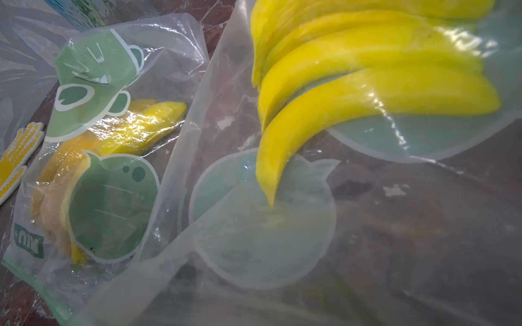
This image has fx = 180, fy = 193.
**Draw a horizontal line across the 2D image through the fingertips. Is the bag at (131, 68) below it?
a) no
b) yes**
a

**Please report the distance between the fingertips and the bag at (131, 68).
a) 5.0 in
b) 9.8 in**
b

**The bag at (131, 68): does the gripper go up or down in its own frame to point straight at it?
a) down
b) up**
b

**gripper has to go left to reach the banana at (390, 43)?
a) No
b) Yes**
a

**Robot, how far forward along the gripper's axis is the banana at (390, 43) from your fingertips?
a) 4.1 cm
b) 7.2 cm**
b

